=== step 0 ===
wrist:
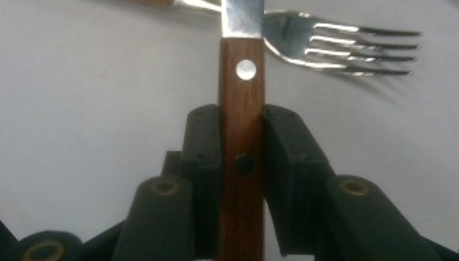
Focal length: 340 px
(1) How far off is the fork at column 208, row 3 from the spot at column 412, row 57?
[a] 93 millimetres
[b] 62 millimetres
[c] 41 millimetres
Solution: a
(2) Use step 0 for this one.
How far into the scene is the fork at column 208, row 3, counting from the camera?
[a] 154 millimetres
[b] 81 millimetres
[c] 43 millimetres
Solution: a
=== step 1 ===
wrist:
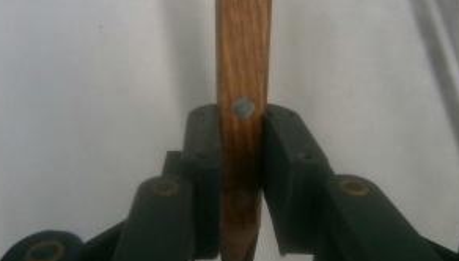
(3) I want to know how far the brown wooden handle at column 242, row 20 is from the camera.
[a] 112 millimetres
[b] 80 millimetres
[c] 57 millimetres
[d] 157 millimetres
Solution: b
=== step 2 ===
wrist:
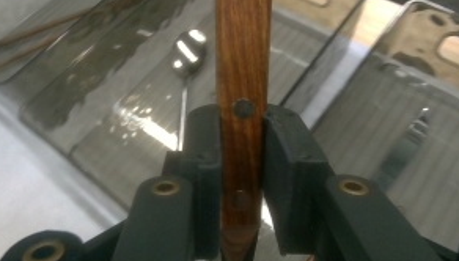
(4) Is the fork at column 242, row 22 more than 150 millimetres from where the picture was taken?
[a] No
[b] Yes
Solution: a
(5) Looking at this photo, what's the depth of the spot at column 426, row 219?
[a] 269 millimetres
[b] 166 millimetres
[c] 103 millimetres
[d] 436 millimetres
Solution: a
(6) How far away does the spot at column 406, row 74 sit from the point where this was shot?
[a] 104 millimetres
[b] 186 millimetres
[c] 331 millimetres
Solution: c
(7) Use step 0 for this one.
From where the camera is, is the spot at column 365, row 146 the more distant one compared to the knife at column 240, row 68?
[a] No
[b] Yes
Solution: b
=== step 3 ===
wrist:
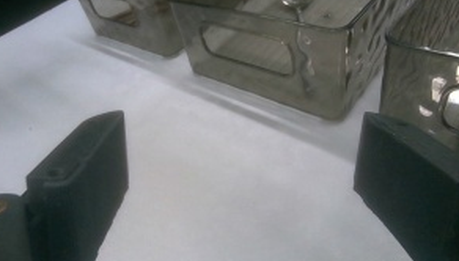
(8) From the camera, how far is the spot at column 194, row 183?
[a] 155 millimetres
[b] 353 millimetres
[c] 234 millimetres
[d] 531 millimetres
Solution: c
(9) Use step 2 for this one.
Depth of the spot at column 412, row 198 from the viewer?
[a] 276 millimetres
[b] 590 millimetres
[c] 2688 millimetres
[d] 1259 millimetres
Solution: a
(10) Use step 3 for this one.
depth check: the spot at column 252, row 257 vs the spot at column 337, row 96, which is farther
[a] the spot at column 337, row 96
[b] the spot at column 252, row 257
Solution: a
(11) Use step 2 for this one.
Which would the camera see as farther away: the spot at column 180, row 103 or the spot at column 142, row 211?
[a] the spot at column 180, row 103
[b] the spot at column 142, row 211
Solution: a
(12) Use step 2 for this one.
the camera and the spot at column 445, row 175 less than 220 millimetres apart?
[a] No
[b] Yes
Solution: a
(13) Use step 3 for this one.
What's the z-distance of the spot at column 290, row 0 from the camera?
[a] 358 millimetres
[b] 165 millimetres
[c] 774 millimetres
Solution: a
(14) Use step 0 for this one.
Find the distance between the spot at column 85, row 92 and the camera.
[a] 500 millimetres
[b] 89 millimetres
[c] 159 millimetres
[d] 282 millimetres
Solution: c
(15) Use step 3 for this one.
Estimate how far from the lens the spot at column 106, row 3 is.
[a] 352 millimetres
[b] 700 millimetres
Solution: a
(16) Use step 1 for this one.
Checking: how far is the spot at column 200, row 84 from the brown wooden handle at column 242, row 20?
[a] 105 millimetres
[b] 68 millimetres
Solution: b
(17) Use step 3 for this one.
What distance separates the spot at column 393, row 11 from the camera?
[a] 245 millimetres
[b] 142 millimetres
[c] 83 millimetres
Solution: a
